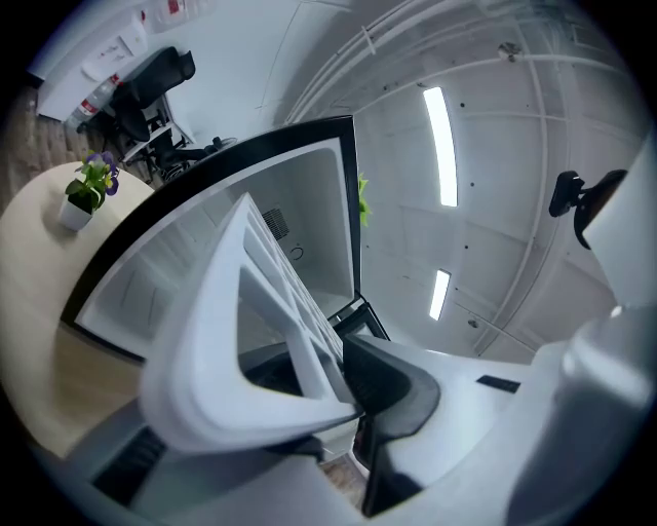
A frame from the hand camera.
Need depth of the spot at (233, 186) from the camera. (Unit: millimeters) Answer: about 276 mm
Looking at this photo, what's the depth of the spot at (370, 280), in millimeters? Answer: about 5157 mm
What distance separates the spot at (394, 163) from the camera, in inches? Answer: about 99.5 in
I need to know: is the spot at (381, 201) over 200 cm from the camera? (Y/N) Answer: Y
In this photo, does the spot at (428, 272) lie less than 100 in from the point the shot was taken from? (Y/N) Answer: N
